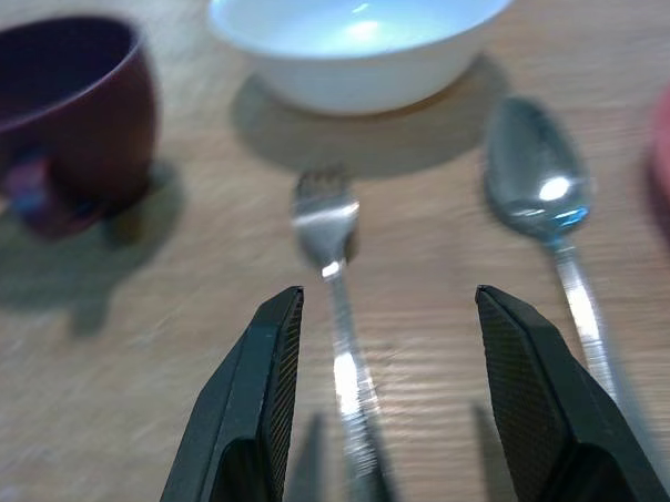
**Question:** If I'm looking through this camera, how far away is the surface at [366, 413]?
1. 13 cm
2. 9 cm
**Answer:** 1

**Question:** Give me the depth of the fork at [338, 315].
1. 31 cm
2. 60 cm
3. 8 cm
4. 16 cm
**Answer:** 4

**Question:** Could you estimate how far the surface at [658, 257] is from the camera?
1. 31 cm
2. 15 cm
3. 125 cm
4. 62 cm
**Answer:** 2

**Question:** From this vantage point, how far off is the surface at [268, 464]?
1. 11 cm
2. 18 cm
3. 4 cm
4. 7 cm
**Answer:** 4

